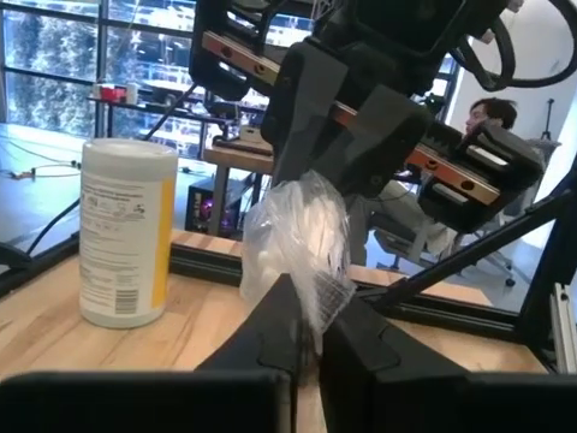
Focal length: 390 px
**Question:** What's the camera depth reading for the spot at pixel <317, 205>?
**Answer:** 11.2 cm or so.

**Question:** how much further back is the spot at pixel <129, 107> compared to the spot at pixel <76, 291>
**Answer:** The spot at pixel <129, 107> is 360.8 cm farther back.

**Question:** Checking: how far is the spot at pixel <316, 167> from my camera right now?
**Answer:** The camera is 16.7 cm from the spot at pixel <316, 167>.

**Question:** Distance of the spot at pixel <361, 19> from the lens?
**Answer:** I'd say 19.6 cm.

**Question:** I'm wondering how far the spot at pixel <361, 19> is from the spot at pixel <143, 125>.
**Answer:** Looks like 460.5 cm.

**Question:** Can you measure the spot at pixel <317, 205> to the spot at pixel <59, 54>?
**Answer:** About 535.4 cm.

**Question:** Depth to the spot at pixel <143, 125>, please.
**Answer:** It's roughly 437.5 cm from the lens.

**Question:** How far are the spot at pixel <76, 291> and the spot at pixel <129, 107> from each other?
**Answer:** Straight line: 408.4 cm.

